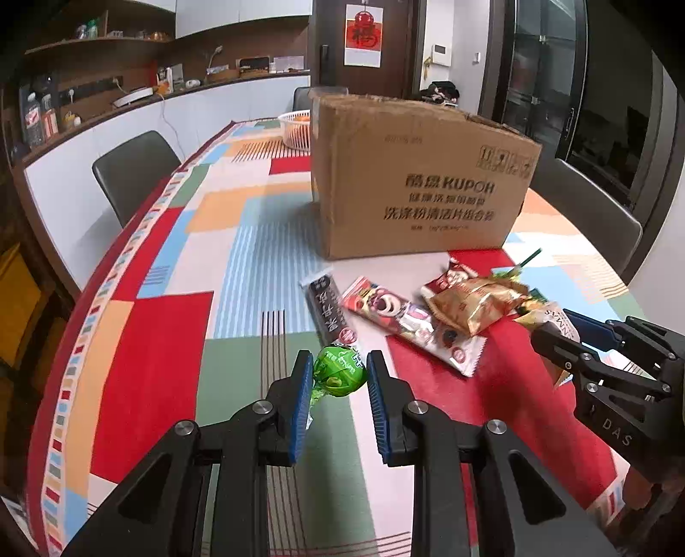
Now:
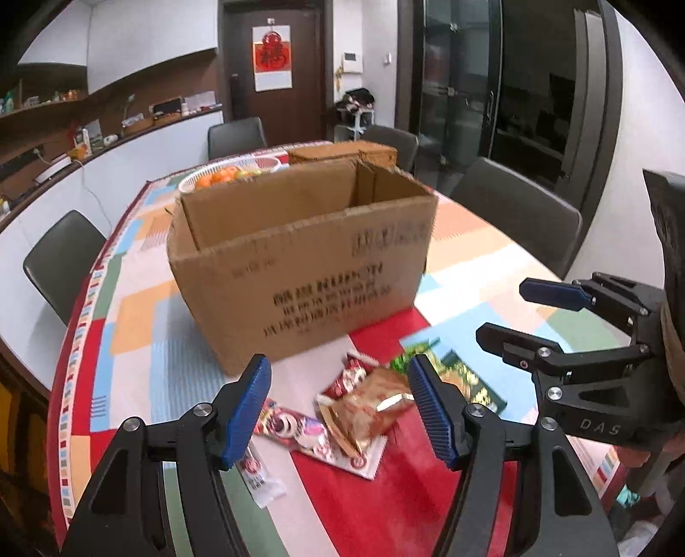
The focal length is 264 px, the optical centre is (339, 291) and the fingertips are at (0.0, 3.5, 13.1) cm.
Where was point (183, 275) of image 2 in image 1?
[342, 123]
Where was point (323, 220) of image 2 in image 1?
[463, 122]
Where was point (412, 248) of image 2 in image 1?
[517, 184]
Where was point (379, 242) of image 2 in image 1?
[496, 163]
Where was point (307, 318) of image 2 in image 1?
[424, 214]
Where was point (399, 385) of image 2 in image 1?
[506, 282]
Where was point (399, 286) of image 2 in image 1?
[498, 219]
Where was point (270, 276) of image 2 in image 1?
[412, 154]
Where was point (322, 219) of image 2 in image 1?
[464, 122]
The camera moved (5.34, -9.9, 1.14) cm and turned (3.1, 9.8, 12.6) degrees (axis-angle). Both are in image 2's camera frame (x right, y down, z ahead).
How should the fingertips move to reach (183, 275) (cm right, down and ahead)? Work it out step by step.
In image 1: (342, 123)
Lens distortion: too large to triangulate
Depth by eye ≈ 15.5 cm
Right of the camera ≈ -10.5 cm
Down from the camera ≈ -1.1 cm
Offset = (right, down, depth) - fingertips = (-10.5, -1.1, 15.5) - (0.0, 3.5, 13.1) = (-10.5, -4.6, 2.4) cm
Is that point where the fingertips would close? no
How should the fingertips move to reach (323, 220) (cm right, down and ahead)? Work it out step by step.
In image 1: (463, 122)
Lens distortion: too large to triangulate
Depth by eye ≈ 17.9 cm
Right of the camera = (x - centre x) × depth / focal length = (323 - 339) × 17.9 / 264 = -1.1 cm
Down from the camera = (y - centre y) × depth / focal length = (220 - 291) × 17.9 / 264 = -4.8 cm
Offset = (right, down, depth) - fingertips = (-1.1, -4.8, 17.9) - (0.0, 3.5, 13.1) = (-1.1, -8.3, 4.8) cm
Is that point where the fingertips would close? no
